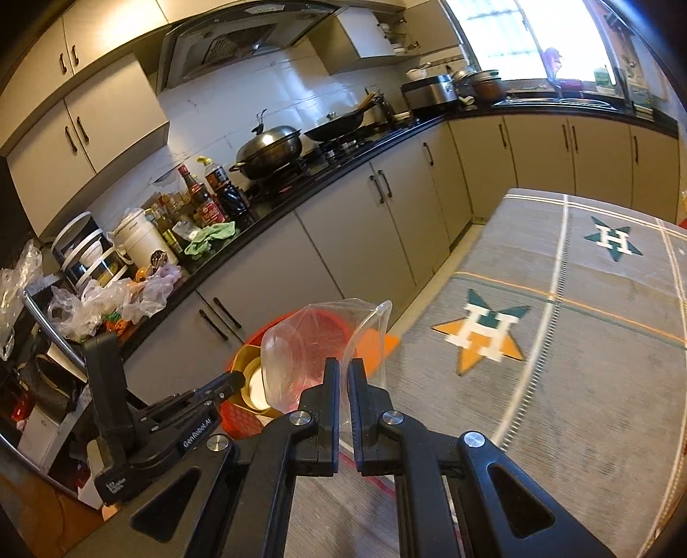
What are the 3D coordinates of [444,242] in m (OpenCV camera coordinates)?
(0.602, -0.308, 1.393)

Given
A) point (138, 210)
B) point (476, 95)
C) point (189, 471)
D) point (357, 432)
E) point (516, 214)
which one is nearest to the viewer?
point (189, 471)

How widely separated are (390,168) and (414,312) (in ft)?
2.27

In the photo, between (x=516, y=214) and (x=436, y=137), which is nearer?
(x=516, y=214)

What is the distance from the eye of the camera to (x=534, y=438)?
137 millimetres

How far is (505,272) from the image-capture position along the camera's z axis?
27.2 centimetres

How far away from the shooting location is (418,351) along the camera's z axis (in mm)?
249

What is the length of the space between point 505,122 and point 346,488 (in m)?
1.57

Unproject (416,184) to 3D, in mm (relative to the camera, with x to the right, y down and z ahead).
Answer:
(372, -531, 1133)

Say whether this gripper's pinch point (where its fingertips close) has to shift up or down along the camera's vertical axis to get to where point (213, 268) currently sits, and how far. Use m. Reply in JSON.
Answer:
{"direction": "up", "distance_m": 0.115}

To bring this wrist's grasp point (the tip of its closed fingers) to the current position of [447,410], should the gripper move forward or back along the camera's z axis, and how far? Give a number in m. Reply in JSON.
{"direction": "forward", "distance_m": 0.064}

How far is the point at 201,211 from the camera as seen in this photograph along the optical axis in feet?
2.55

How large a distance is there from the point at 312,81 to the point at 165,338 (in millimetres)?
1556

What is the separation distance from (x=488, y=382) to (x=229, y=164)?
1.31 m

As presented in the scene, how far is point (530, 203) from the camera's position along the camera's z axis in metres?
0.34

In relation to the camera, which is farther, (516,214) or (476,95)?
(476,95)

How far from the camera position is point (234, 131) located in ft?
3.39

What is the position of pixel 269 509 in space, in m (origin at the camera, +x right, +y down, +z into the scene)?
(-0.016, 0.048, 0.043)

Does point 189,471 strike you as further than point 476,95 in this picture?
No

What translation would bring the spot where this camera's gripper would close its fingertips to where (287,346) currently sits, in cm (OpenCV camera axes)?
(-3.2, -0.6, 2.8)

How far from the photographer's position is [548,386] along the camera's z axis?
0.16 m

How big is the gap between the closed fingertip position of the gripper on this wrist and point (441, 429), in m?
0.12

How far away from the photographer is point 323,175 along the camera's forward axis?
2.729 feet

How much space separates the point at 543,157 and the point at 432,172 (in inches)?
25.38

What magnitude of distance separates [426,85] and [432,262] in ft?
3.44

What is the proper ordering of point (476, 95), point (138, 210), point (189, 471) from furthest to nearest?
point (476, 95), point (138, 210), point (189, 471)

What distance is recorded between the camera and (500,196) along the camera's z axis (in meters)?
1.29
